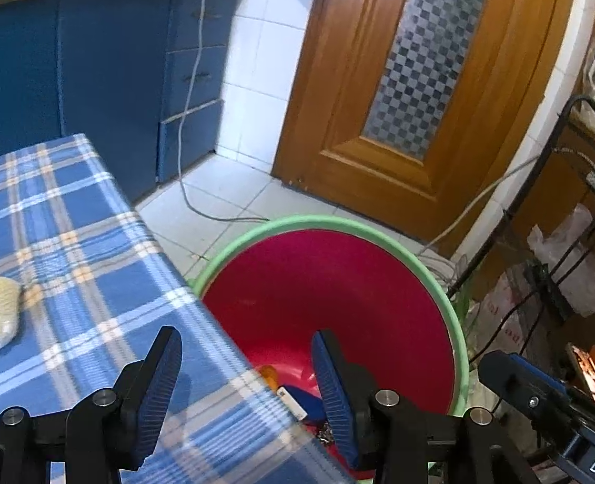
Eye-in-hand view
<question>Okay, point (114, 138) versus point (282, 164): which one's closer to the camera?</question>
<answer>point (114, 138)</answer>
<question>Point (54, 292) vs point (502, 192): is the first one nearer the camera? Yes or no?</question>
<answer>yes</answer>
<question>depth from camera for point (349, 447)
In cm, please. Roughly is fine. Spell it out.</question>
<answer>seven centimetres</answer>
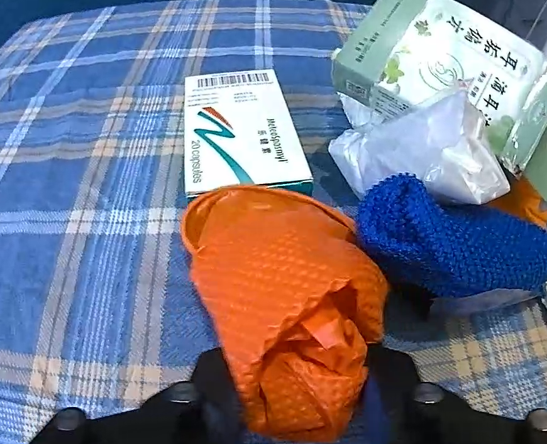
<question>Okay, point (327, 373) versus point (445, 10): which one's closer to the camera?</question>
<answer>point (327, 373)</answer>
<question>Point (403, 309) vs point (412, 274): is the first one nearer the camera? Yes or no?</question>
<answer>no</answer>
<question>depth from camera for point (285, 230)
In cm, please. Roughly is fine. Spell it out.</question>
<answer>eleven centimetres</answer>
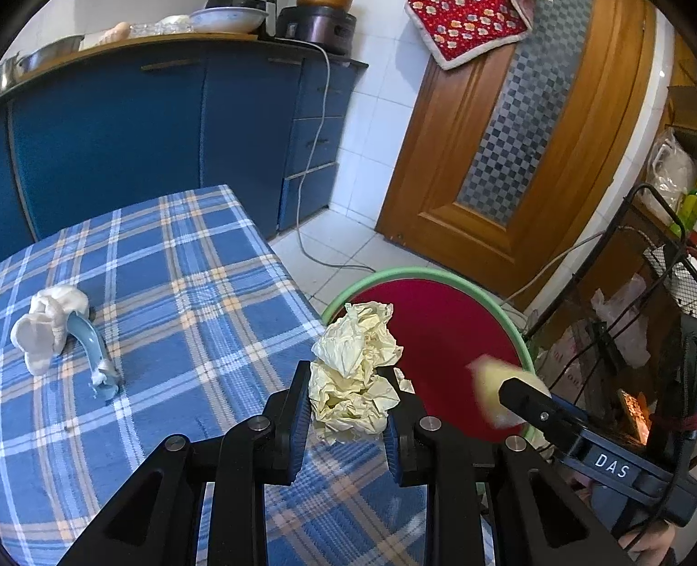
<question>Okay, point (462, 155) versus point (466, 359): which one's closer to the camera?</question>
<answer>point (466, 359)</answer>
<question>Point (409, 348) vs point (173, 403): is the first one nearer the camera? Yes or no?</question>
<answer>no</answer>
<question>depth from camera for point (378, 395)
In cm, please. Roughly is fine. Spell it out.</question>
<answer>nine centimetres</answer>
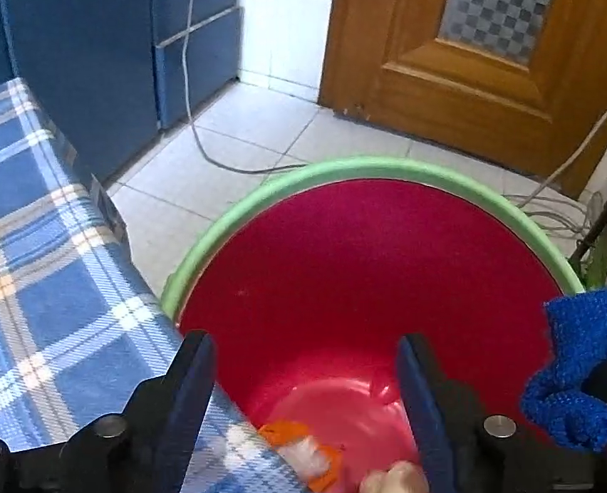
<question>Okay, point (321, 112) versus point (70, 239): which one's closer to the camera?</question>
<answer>point (70, 239)</answer>
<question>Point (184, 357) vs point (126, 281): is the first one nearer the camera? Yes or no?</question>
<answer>yes</answer>
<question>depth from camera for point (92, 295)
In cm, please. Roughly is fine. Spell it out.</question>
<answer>seventeen centimetres</answer>
